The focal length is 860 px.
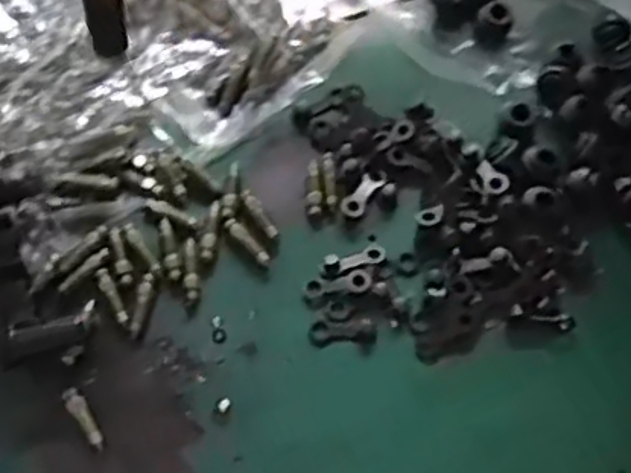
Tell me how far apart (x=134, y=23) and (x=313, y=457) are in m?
0.224

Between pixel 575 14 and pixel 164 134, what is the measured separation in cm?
21.6

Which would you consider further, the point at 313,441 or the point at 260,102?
the point at 260,102

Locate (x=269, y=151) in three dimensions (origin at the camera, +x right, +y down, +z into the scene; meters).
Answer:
(-0.022, -0.041, 0.416)

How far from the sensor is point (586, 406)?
0.378 metres

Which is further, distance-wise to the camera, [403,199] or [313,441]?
[403,199]

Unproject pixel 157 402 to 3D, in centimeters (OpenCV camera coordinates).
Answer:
(-6.8, 7.1, 36.5)

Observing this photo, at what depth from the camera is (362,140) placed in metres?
0.408

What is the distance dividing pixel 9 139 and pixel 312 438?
0.634ft

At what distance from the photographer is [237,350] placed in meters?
0.377

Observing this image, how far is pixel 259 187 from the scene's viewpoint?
40.6 centimetres

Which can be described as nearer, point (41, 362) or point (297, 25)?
point (41, 362)

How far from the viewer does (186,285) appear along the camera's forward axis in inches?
14.96

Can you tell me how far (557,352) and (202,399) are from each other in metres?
0.158

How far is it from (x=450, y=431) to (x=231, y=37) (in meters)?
0.215

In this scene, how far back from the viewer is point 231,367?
0.374 m

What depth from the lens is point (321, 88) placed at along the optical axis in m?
0.420

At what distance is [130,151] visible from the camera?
40.3 cm

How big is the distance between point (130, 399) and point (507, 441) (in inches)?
6.39

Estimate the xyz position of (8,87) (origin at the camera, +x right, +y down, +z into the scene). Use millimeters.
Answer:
(-144, -70, 395)

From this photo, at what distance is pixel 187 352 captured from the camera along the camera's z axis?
0.374m
